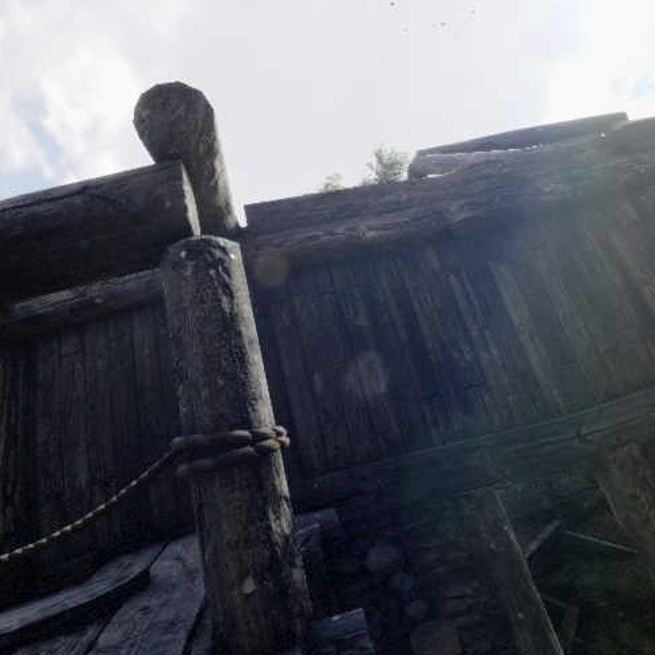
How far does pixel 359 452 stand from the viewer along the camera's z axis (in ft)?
13.3

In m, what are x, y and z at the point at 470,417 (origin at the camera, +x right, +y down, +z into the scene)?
(1.34, 0.84, 4.18)

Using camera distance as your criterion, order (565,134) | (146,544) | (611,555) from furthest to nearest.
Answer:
(565,134)
(611,555)
(146,544)

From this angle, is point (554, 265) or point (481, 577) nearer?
point (481, 577)

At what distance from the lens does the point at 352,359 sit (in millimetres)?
4284

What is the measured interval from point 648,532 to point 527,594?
129cm

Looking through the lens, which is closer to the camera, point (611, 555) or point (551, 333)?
point (551, 333)

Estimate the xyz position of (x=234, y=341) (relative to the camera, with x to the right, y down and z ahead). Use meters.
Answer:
(-0.43, 0.06, 2.00)

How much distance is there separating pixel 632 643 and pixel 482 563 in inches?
107

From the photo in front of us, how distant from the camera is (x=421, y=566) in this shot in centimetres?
383

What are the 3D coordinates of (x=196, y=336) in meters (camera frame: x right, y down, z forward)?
(-0.60, 0.04, 1.95)

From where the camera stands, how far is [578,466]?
12318 millimetres

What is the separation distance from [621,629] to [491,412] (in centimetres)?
314

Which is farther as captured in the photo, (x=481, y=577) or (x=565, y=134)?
(x=565, y=134)

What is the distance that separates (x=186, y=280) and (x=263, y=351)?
84.5 inches

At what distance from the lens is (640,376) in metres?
4.42

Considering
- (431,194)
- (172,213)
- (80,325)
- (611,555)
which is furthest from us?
(611,555)

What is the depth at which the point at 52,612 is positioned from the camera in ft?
8.10

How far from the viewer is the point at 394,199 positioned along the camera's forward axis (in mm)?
4829

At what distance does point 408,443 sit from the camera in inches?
161

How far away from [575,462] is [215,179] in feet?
13.0

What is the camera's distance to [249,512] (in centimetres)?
177

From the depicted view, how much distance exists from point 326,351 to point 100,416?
2191 millimetres
